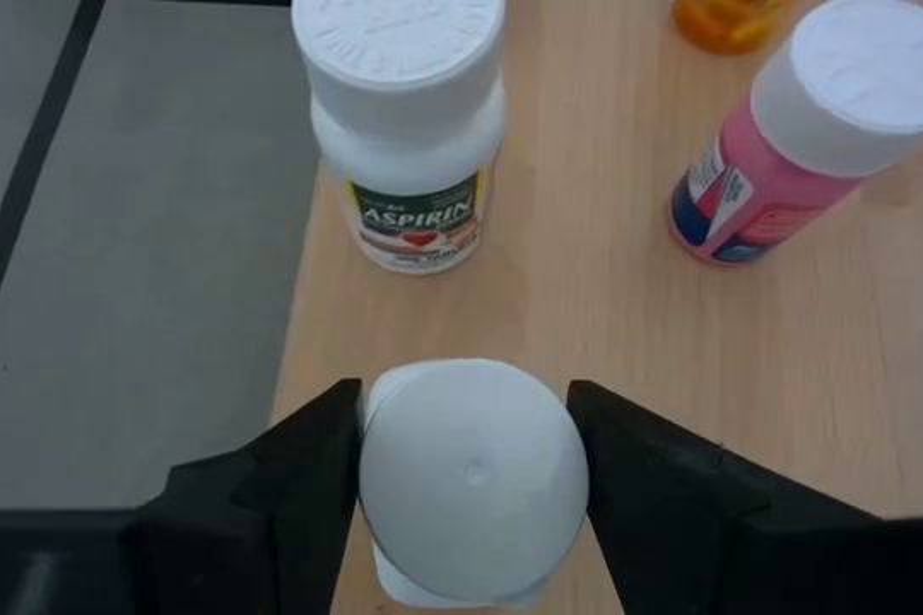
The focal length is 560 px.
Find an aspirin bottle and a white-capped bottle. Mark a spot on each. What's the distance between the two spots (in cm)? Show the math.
Aspirin bottle: at (402, 128), depth: about 11.5 cm
White-capped bottle: at (470, 475), depth: about 8.7 cm
Difference in the image plane: about 6.5 cm
Depth difference = 11.5 - 8.7 = 2.8 cm
Distance = sqrt(difference in the image plane^2 + depth difference^2) = sqrt(6.5^2 + 2.8^2) = 7.1 cm
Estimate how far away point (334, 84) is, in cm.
10.7
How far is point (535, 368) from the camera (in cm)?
17.8
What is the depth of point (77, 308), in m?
1.263
